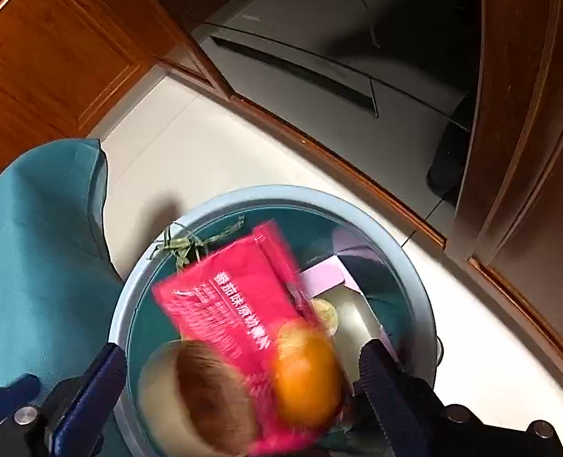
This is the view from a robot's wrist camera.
Operator: So which is further, the point at 3,150 or the point at 132,325? Answer in a sentence.
Robot: Comparing the point at 3,150 with the point at 132,325, the object at greater depth is the point at 3,150.
Operator: Kindly provide the distance between the point at 401,76 and the point at 296,25. Report lengths in cm. Answer in a sentence.
Robot: Measured point to point, the point at 401,76 and the point at 296,25 are 13.2cm apart.
Operator: For this image, determine the depth of the point at 321,152. Report lengths in cm. Answer in a sentence.
Robot: The z-distance from the camera to the point at 321,152 is 64.2cm.
Operator: For this image, determine the depth of the point at 162,248. Report lengths in cm. Answer in a sentence.
Robot: The point at 162,248 lies at roughly 25.3cm from the camera.
Operator: Tell me which of the point at 68,152 and the point at 296,25 sits nearer to the lens. Answer in a sentence.
Robot: For the point at 68,152 versus the point at 296,25, closer to the camera is the point at 296,25.
